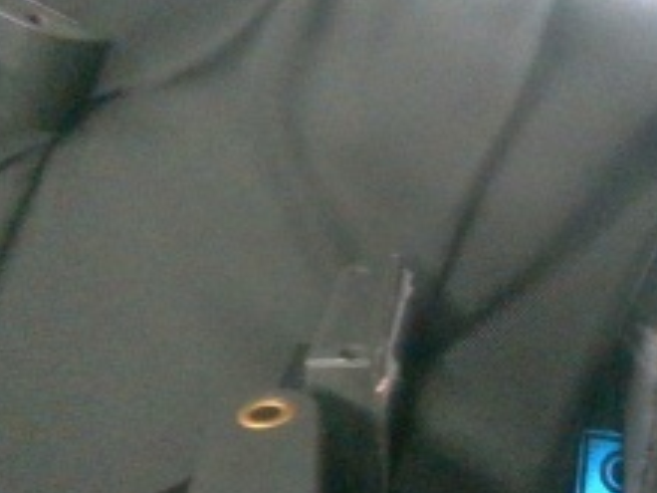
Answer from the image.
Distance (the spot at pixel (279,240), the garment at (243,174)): 0.8 inches
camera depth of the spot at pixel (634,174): 3.6 inches
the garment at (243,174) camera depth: 5.5 inches
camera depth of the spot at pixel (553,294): 3.6 inches
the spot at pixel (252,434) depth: 2.6 inches
